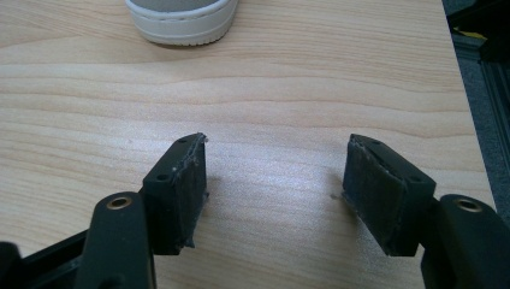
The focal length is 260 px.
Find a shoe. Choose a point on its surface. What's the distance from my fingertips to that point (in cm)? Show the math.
Where the fingertips would meet: at (275, 159), depth ≈ 11.2 cm
Shoe: at (175, 22), depth ≈ 12.9 cm
Forward = object depth - fingertip depth = 12.9 - 11.2 = 1.7 cm
Right of the fingertips ≈ -4.8 cm
Down from the fingertips ≈ -6.7 cm
Distance = √(forward² + right² + down²) = √(1.7² + (-4.8)² + (-6.7)²) = 8.4 cm
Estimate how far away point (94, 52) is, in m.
0.145
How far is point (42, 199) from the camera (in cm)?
10.5
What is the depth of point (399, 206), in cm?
6.5
